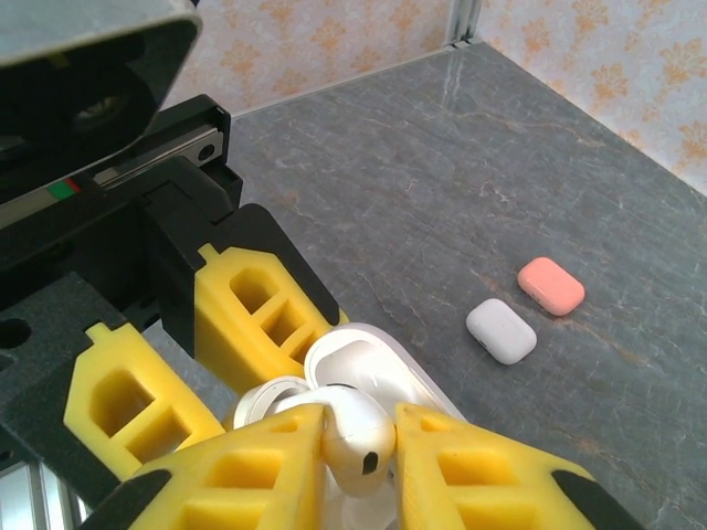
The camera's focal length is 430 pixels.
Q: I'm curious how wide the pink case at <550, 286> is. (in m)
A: 0.057 meters
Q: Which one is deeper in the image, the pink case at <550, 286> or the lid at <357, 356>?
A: the pink case
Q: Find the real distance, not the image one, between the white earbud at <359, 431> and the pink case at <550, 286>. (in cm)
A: 37.9 centimeters
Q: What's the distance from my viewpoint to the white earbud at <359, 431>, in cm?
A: 8.2 centimeters
